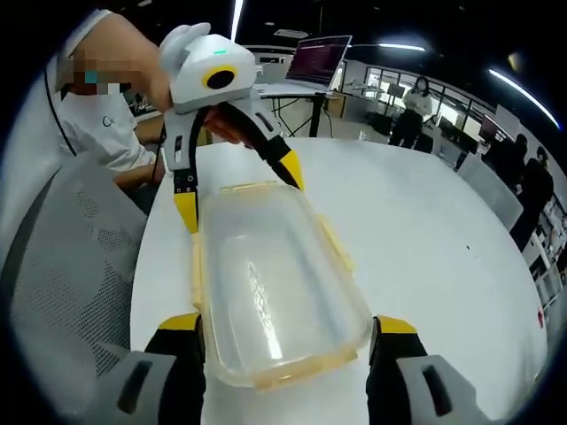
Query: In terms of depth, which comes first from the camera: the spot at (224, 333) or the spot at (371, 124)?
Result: the spot at (224, 333)
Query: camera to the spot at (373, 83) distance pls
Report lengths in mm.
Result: 3411 mm
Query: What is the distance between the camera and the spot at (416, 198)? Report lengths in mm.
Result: 354 mm
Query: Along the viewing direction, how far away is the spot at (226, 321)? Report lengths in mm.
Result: 133 mm
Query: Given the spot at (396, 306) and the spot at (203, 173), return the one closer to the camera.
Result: the spot at (396, 306)
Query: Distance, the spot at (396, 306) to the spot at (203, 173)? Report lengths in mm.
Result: 404 mm
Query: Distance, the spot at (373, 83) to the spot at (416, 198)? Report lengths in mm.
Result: 5190 mm
